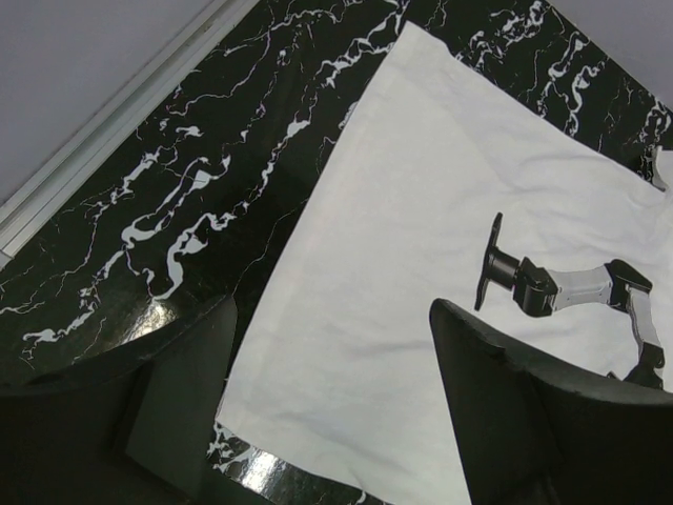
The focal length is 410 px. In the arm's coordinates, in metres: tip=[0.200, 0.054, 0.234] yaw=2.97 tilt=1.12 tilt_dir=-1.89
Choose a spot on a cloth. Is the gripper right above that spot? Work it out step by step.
Cloth: pixel (334, 389)
Spot straight below the gripper: (260, 333)
Gap right in the image ~ 0.070 m
Gap up in the image ~ -0.048 m
Image right, in the arm's axes = (cos(yaw), sin(yaw)) = (cos(2.97), sin(2.97)) = (-0.985, 0.171)
Image up, in the arm's axes = (-sin(yaw), cos(yaw)) = (-0.171, -0.985)
Move = gap right * image right + gap up * image up = 0.070 * (-0.985, 0.171) + (-0.048) * (-0.171, -0.985) = (-0.061, 0.059) m
Target = tip + move = (0.200, 0.054) + (-0.061, 0.059) = (0.139, 0.113) m
Length of the move = sqrt((-0.061)**2 + 0.059**2) = 0.085 m
Lined up (within 0.02 m)? 0.085 >= 0.02, so no
